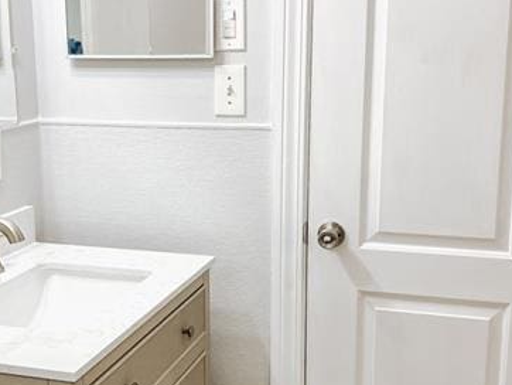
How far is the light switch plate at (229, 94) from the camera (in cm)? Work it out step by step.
Edges: (229, 64), (229, 118)
Physical span ≈ 13.2 cm
Span in the image = 118 - 64 = 54 px
Focal length ≈ 830 px
Distance = focal length × physical span / span in the image = 830 × 13.2 / 54 = 202.9 cm
